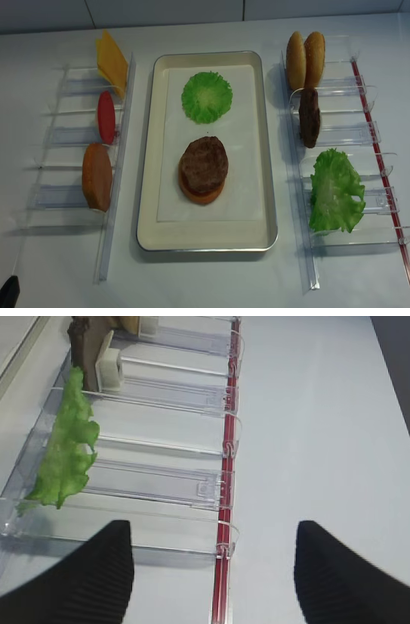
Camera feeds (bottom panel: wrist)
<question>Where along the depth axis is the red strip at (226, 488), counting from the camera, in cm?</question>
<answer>33.8 cm.</answer>
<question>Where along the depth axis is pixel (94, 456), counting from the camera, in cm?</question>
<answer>23.9 cm.</answer>
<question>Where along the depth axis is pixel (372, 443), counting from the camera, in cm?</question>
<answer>39.4 cm.</answer>
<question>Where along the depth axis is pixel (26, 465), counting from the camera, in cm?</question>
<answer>33.1 cm.</answer>
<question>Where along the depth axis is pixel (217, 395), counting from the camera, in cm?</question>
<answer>41.0 cm.</answer>
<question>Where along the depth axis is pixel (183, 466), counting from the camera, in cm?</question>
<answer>34.8 cm.</answer>
